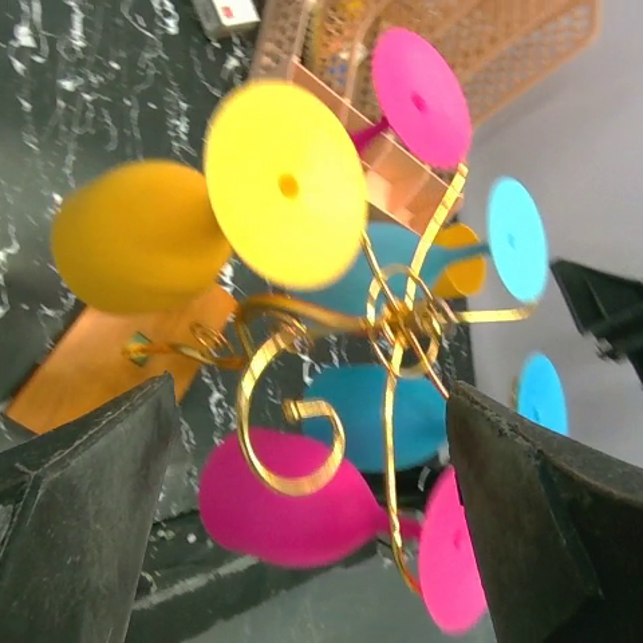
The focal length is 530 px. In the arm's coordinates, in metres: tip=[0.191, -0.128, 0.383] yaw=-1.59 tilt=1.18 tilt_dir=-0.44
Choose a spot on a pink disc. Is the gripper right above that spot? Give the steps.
Pink disc: pixel (418, 87)
Spot straight below the gripper: (239, 392)
Error right in the picture ≈ 0.114 m
Error up in the picture ≈ 0.160 m
Picture right, in the arm's axes = (cos(yaw), sin(yaw)) = (cos(-1.59), sin(-1.59)) = (-0.019, -1.000)
Picture up, in the arm's axes = (-sin(yaw), cos(yaw)) = (1.000, -0.019)
Move = error right × picture right + error up × picture up = 0.114 × (-0.019, -1.000) + 0.160 × (1.000, -0.019) = (0.158, -0.117) m
Goal = tip + move = (0.191, -0.128) + (0.158, -0.117) = (0.349, -0.245) m
Distance to move = √(0.158² + (-0.117)²) = 0.197 m
Lined up (within 0.02 m)? 0.197 ≥ 0.02, so no
